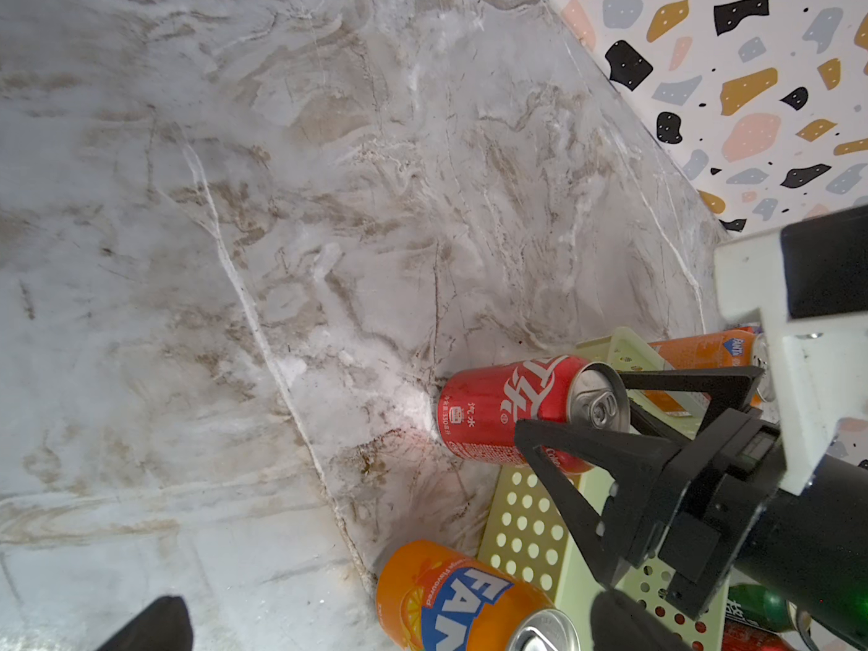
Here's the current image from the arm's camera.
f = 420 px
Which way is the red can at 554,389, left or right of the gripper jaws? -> right
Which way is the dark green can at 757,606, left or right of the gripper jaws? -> right
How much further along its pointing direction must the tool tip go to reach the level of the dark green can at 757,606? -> ~6.7 in
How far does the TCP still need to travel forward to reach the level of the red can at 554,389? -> ~5.4 in
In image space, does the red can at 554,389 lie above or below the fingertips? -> above
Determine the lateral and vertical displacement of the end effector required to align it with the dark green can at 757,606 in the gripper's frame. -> 12.2 in right and 9.0 in down
